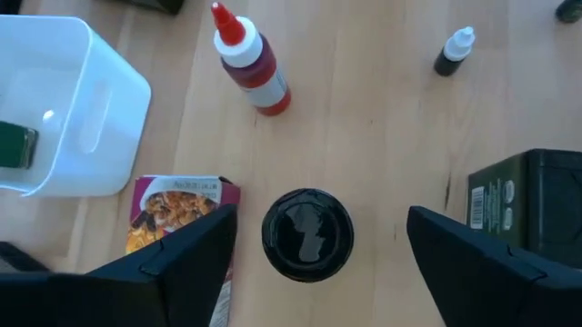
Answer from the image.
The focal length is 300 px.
Which horizontal direction must the dark green box at pixel (524, 193) itself travel to be centred in the picture?
a: left b: right
a
Which way does the red-capped bottle have to go in the picture to reach the black-lidded jar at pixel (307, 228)? Up or down?
a: up b: down
b
in this photo, which way does the black-lidded jar have to slide to end up at the dark green box at pixel (524, 193): right or left?
a: left b: right
b
Is the hand placed to the left of the red-capped bottle?
a: Yes b: No
b
To put the dark green box at pixel (524, 193) at the red-capped bottle, which way in the frame must it move? Pick up or down.
a: down b: up
b
If we drive the gripper forward 60 mm, do the fingertips go past the point where they'd be even with the black-lidded jar?
a: Yes b: No
a
